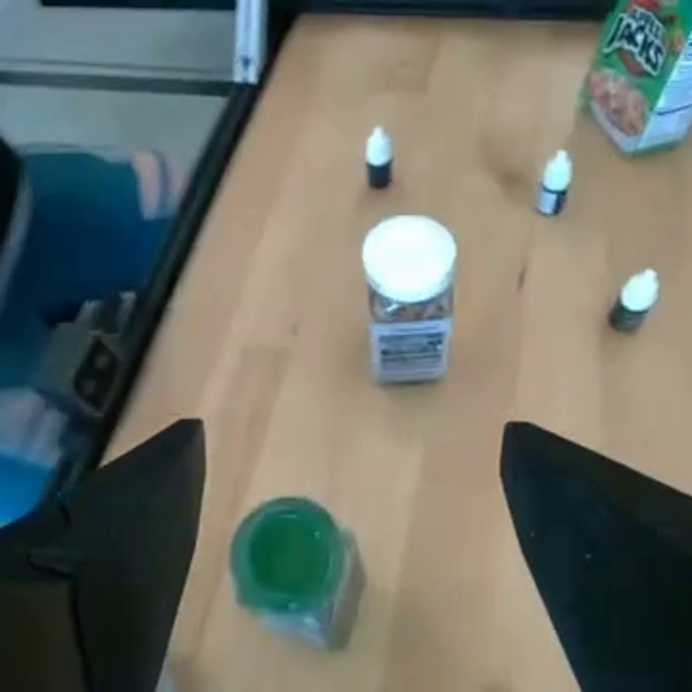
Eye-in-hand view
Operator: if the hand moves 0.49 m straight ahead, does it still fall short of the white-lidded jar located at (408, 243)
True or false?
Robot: False.
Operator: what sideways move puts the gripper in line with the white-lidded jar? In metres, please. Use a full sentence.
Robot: Lining my fingers up with the white-lidded jar takes a sideways move of 0.041 m right.
